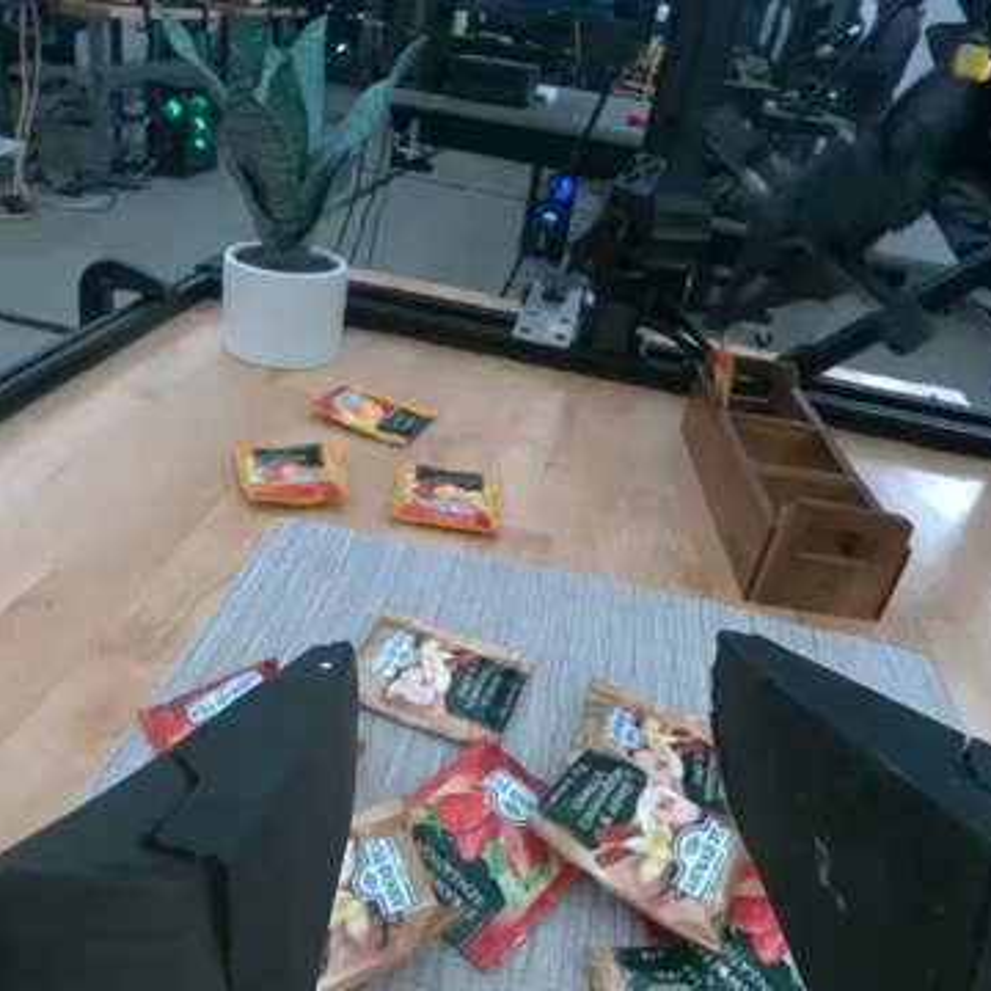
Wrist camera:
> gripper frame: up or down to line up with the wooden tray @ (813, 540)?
down
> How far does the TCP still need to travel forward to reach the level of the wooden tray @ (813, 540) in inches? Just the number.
13.1
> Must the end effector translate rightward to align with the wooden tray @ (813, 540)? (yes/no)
Yes
